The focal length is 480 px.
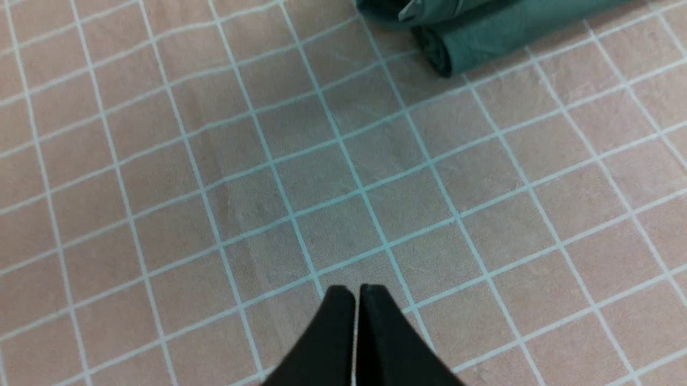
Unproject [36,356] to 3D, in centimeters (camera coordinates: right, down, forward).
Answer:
(-18.5, 9.4, 29.1)

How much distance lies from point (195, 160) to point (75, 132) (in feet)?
0.287

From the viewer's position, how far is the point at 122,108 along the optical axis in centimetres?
34.0

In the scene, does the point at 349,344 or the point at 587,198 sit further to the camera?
the point at 587,198

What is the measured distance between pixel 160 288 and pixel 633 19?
1.227ft

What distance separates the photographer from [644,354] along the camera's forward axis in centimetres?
28.2

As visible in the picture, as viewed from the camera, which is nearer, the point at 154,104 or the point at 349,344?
the point at 349,344

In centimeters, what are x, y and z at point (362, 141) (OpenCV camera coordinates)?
(1.0, -3.9, 32.7)

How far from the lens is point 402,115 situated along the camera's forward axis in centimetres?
33.2

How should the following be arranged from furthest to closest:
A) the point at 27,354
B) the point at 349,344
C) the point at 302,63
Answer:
the point at 302,63 → the point at 27,354 → the point at 349,344

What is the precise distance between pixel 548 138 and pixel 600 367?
0.145 metres

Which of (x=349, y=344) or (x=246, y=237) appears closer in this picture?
(x=349, y=344)

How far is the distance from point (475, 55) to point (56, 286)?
305 millimetres

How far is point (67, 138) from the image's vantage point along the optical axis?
334 millimetres

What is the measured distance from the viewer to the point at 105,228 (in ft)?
1.031

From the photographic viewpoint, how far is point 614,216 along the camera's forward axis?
30.7 centimetres

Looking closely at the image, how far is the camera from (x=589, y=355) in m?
0.282

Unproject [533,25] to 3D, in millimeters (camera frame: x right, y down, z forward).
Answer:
(123, -115, 322)

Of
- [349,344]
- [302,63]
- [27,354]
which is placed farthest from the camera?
[302,63]

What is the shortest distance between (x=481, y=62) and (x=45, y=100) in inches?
11.98

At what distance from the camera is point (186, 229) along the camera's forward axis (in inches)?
12.27

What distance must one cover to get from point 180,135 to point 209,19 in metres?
0.094

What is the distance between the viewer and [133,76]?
347 millimetres
